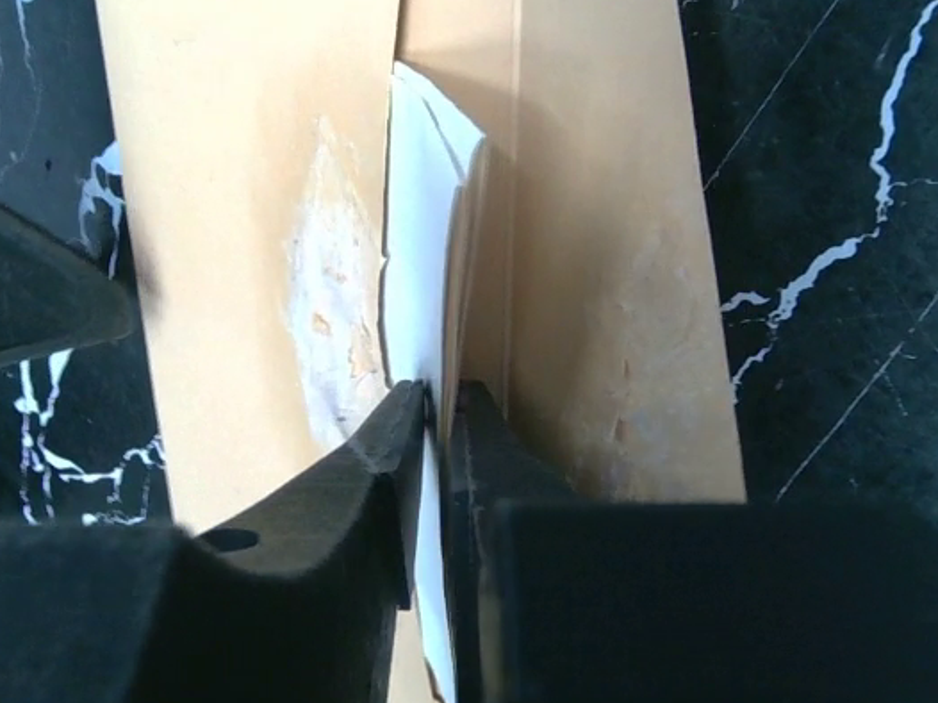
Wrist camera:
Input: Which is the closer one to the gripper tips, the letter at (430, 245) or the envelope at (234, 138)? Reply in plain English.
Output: The answer is the letter.
